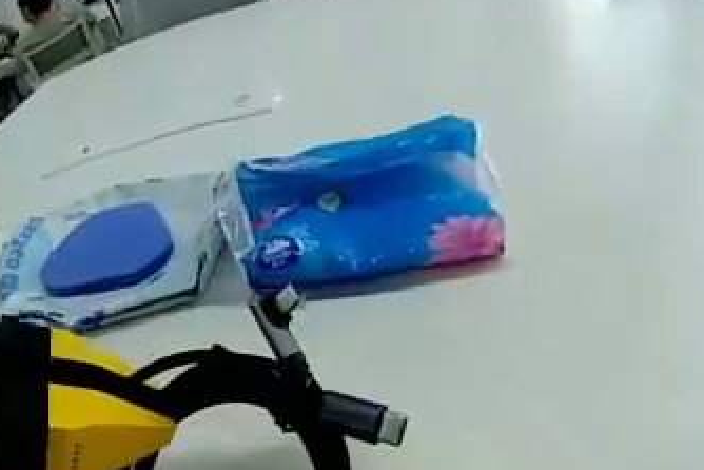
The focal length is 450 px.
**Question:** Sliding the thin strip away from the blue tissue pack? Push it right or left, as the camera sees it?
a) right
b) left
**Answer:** b)

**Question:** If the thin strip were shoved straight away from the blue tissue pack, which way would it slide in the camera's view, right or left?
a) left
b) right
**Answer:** a)

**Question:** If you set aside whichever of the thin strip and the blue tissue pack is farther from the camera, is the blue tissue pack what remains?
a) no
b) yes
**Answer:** b)

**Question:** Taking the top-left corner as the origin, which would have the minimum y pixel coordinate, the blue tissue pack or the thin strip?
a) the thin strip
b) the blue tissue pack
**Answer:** a)

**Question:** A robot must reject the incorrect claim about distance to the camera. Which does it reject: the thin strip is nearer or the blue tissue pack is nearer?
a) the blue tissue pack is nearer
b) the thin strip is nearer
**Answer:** b)

